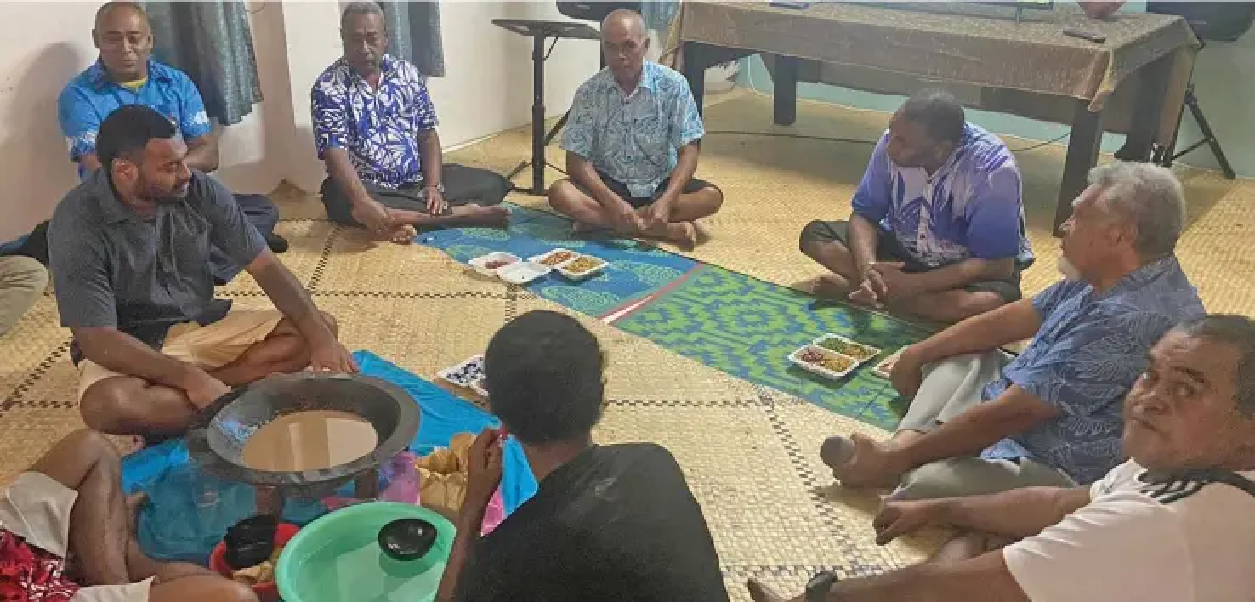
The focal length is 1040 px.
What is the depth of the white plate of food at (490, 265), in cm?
365.0
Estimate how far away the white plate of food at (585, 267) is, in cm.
360.2
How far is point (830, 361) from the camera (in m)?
2.955
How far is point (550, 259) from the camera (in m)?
3.705
